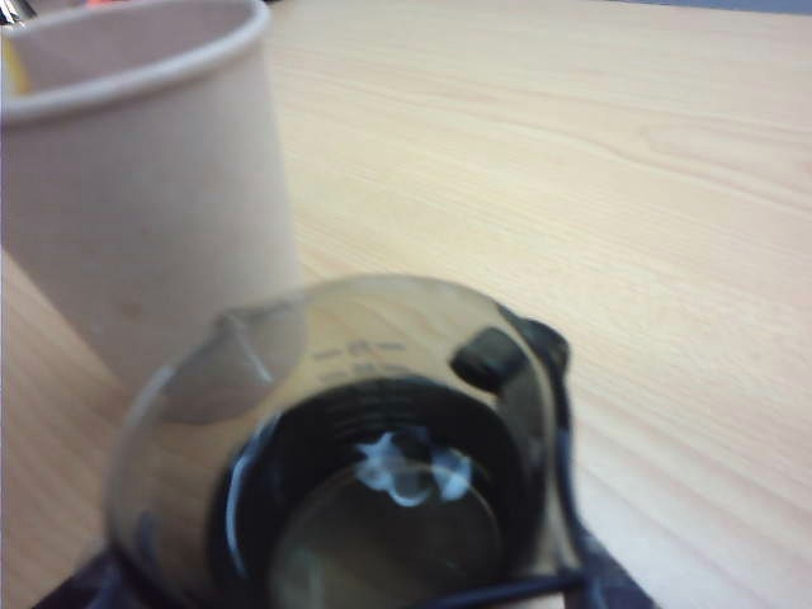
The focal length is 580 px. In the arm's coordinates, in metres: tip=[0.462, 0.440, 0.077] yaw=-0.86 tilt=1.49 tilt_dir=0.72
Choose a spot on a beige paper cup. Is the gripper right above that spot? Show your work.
Beige paper cup: pixel (141, 192)
Where the gripper would land: (380, 606)
Offset right in the picture ≈ -0.039 m
Offset up in the picture ≈ 0.043 m
Picture right, in the arm's axes = (cos(yaw), sin(yaw)) = (cos(-0.86), sin(-0.86)) = (0.652, -0.758)
Picture up, in the arm's axes = (-sin(yaw), cos(yaw)) = (0.758, 0.652)
Move = offset right × picture right + offset up × picture up = -0.039 × (0.652, -0.758) + 0.043 × (0.758, 0.652) = (0.007, 0.058) m
Goal = tip + move = (0.462, 0.440) + (0.007, 0.058) = (0.469, 0.498) m
Distance to move = √(0.007² + 0.058²) = 0.058 m
Lined up (within 0.02 m)? 0.058 ≥ 0.02, so no
